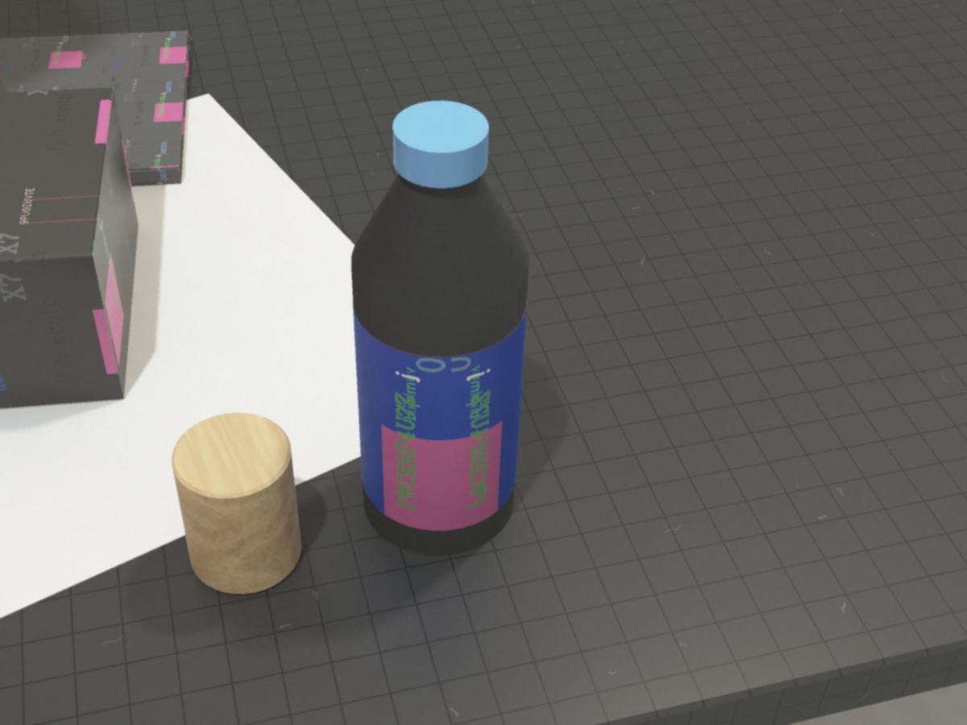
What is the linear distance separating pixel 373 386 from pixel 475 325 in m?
0.05

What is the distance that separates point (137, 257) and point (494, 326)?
266mm

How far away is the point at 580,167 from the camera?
0.71 metres

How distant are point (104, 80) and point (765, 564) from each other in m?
0.46

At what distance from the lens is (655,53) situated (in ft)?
2.62

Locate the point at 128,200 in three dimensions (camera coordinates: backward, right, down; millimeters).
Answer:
(-627, -168, -77)

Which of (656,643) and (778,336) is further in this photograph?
(778,336)

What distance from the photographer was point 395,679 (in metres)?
0.47

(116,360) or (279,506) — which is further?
(116,360)

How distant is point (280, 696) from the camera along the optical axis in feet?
1.51

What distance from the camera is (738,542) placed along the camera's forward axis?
20.37 inches

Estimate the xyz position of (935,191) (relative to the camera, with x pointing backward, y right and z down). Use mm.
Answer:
(-699, 239, -91)

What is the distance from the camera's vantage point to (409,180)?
413mm

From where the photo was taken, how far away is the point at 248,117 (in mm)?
735

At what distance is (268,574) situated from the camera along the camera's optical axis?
48.8cm

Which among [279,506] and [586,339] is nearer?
[279,506]

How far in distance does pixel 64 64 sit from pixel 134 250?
17.7 cm
